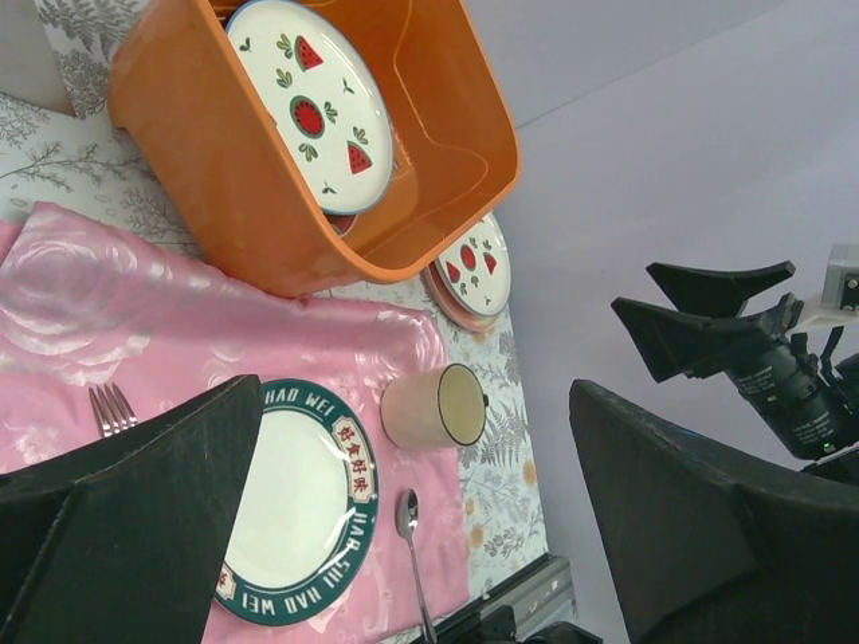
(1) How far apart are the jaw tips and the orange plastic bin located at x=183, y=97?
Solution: 30.3 cm
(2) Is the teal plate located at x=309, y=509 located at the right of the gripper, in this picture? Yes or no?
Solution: no
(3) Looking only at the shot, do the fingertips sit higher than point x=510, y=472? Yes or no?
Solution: yes
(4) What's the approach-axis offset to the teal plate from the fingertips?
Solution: 9.4 cm
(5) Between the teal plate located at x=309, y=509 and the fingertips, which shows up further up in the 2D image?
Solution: the fingertips
